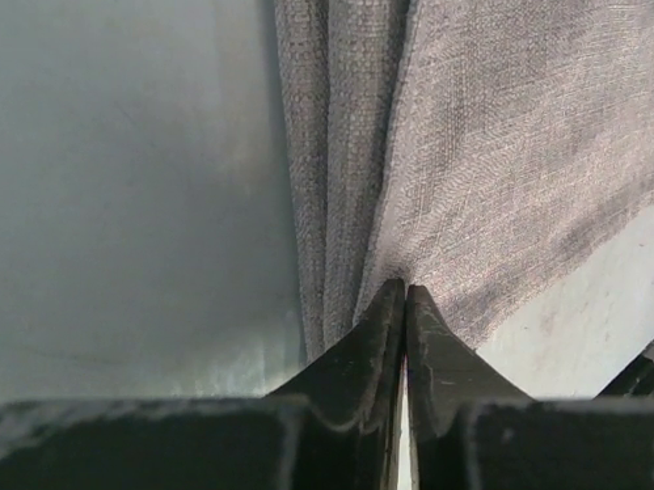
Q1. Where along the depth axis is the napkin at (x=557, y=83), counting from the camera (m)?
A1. 0.16

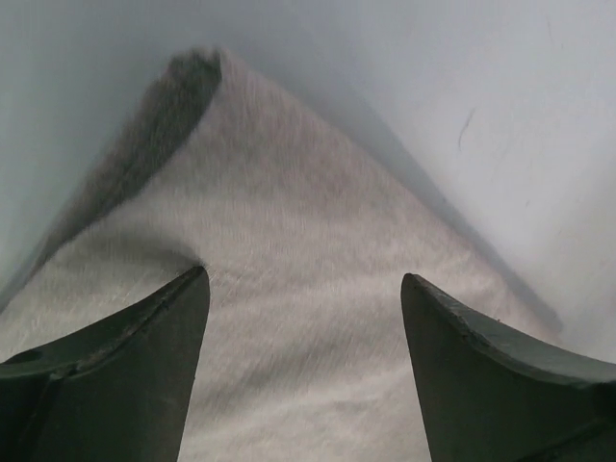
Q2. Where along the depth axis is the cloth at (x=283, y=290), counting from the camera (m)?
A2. 0.18

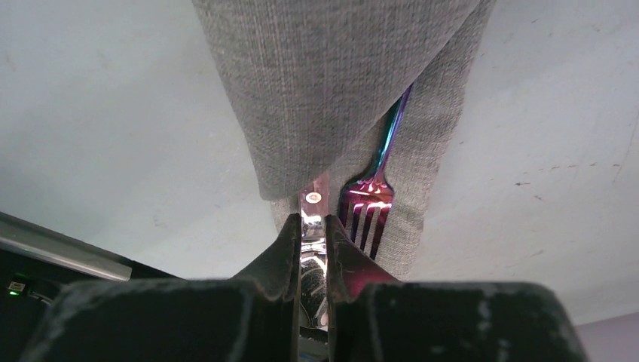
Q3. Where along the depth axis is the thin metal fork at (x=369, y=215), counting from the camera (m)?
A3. 0.17

